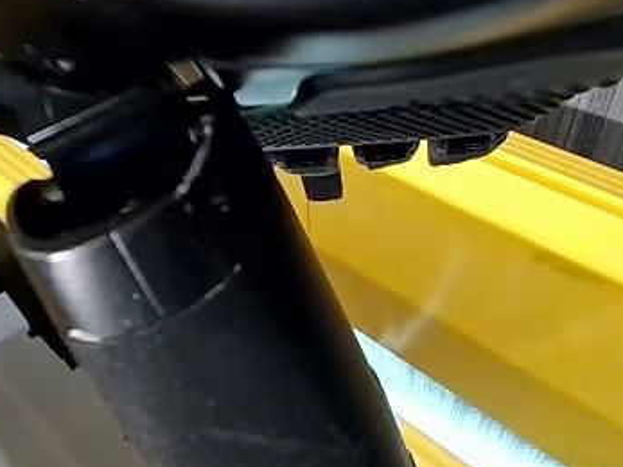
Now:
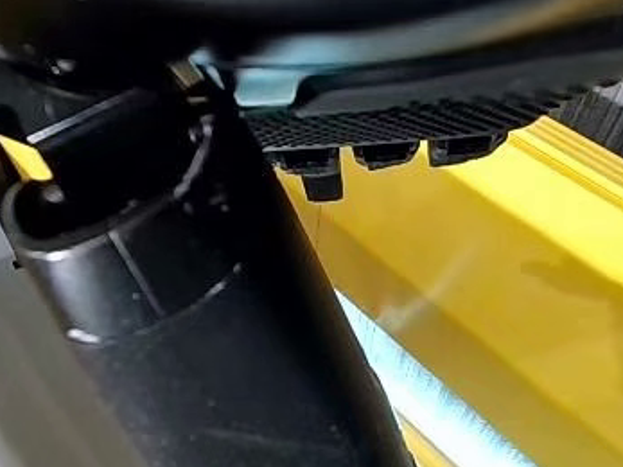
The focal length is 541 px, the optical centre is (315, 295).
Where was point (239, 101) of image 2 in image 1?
on the gripper
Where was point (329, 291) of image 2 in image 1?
on the gripper
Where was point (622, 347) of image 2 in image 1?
[614, 331]
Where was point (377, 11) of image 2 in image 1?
on the gripper
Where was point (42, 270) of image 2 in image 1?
on the gripper
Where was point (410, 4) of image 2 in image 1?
on the gripper
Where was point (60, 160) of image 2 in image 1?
on the gripper
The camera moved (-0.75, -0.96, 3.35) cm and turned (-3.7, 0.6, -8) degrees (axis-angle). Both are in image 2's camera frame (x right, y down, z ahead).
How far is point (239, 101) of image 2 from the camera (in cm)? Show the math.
In image 1: it moves with the camera, so can't triangulate
Depth ≈ 5.7 cm
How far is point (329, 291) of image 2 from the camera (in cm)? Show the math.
In image 1: it moves with the camera, so can't triangulate
Depth ≈ 7.3 cm
